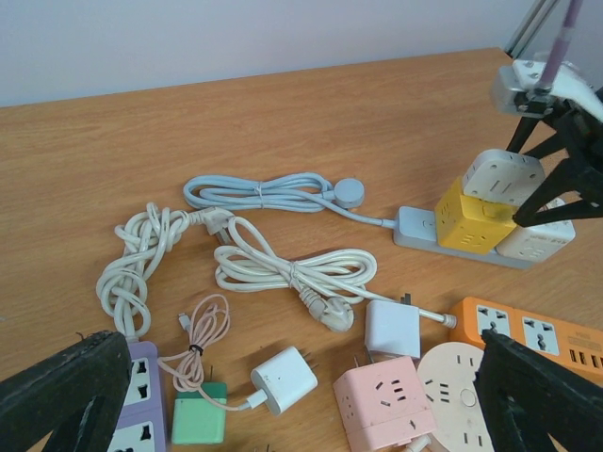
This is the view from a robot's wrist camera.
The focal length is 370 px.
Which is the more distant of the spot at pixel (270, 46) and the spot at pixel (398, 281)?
spot at pixel (270, 46)
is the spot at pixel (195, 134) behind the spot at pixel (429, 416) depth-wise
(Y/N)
Y
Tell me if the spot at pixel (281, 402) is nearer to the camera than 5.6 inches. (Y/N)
N
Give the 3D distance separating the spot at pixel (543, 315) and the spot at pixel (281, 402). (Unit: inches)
11.3
